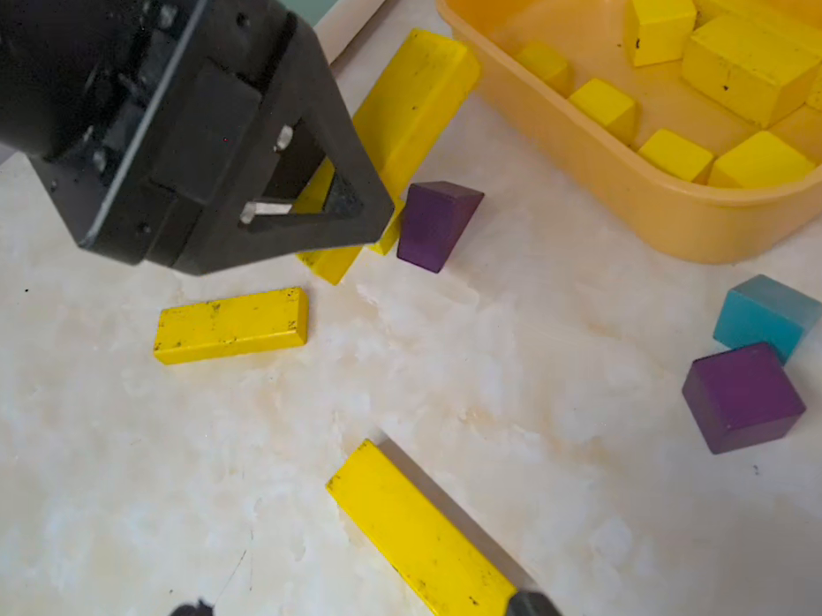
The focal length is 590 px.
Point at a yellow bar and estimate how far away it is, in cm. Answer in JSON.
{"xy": [413, 101], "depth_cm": 21.0}
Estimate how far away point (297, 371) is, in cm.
33.0
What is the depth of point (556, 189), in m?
0.344
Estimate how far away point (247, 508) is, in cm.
29.8
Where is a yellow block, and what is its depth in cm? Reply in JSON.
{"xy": [419, 542], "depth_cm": 25.3}
